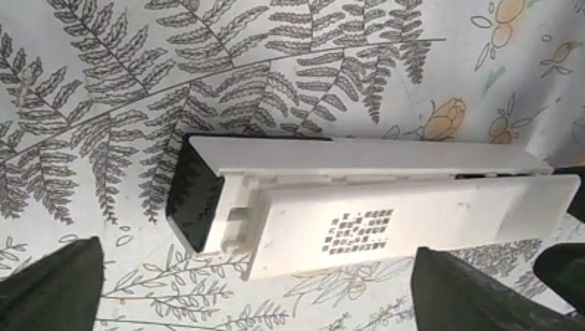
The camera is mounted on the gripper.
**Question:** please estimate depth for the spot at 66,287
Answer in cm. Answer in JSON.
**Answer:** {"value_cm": 12.3}

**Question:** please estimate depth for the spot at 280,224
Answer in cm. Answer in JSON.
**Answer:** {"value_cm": 17.4}

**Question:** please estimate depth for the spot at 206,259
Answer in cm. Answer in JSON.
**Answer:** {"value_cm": 20.7}

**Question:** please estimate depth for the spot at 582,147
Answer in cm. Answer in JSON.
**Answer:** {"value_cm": 29.5}

